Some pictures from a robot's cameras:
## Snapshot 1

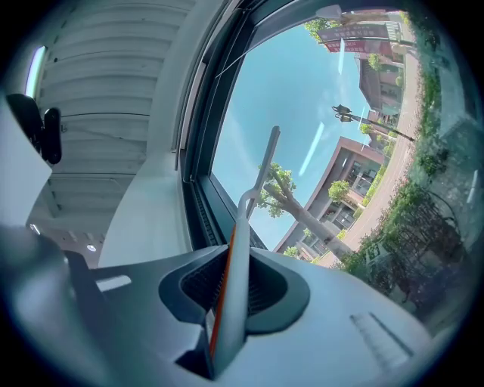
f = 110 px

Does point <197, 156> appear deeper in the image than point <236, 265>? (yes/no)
Yes
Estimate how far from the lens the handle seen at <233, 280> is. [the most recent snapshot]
Roughly 69 mm
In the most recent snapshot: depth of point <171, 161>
Roughly 802 mm
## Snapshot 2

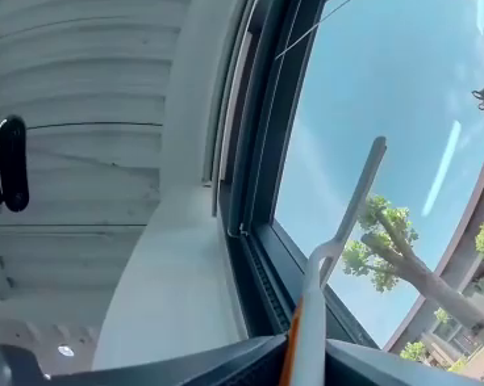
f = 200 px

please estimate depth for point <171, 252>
Roughly 511 mm
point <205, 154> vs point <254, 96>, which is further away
Point <205, 154>
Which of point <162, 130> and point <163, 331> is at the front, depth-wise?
Point <163, 331>
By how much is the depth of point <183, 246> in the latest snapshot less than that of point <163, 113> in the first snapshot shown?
338 mm
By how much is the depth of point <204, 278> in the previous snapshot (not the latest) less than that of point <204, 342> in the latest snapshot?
198 mm
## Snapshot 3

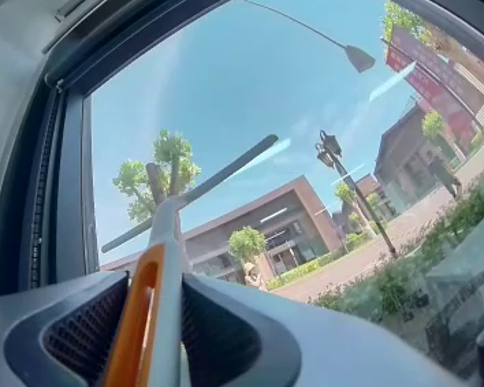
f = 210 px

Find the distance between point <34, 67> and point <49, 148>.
Roughly 357 mm
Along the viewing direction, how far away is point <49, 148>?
Roughly 239 mm
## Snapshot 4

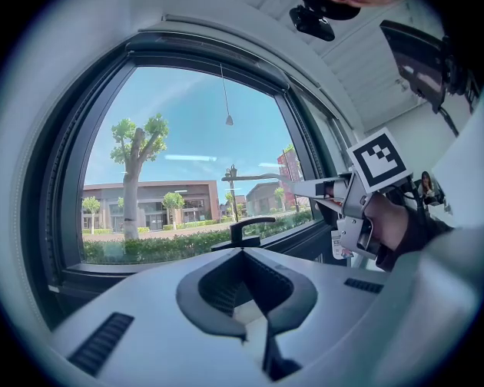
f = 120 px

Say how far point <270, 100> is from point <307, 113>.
Roughly 240 mm
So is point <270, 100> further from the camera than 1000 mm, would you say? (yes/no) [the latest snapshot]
No
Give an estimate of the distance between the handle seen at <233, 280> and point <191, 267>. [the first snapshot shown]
Roughly 31 mm
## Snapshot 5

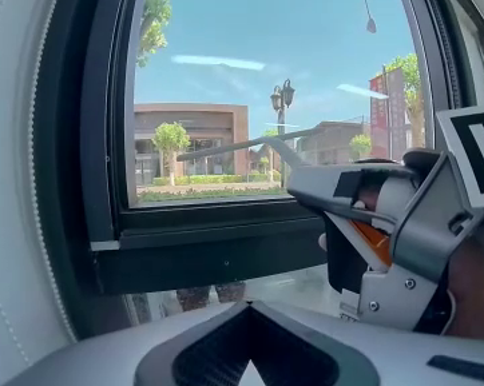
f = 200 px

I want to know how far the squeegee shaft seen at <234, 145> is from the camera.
Roughly 345 mm
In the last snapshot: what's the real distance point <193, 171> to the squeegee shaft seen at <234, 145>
Roughly 86 mm
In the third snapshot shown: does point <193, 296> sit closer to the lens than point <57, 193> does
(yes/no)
Yes
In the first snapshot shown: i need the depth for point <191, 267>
Roughly 58 mm
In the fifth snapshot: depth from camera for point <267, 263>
Roughly 270 mm
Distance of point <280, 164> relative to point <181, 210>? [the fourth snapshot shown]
Roughly 411 mm
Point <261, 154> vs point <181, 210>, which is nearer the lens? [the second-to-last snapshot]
Point <181, 210>
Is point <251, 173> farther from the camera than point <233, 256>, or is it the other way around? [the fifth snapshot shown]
Point <251, 173>
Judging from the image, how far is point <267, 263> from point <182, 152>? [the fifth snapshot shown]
Roughly 216 mm
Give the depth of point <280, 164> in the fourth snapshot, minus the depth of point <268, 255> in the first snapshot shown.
397 mm
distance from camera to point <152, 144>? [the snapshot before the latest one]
Roughly 280 mm
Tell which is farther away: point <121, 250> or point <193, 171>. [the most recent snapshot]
Point <193, 171>
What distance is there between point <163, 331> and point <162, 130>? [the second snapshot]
Roughly 1216 mm
